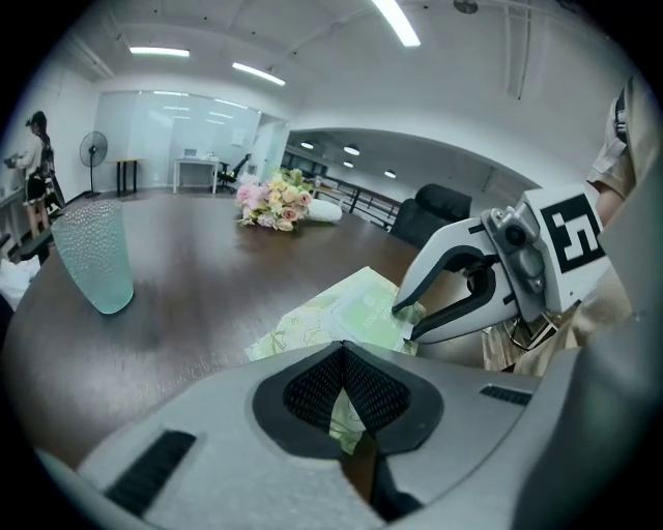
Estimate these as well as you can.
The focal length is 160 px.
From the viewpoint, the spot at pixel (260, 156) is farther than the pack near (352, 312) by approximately 416.3 cm.
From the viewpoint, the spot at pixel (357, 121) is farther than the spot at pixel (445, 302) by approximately 210.0 cm.
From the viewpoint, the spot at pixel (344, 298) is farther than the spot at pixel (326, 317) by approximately 2.0 cm.
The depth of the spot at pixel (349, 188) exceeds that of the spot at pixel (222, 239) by 312.3 cm.
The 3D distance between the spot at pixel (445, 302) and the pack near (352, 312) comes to 33.5 cm.
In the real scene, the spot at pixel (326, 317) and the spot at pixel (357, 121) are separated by 372.4 cm, point to point.
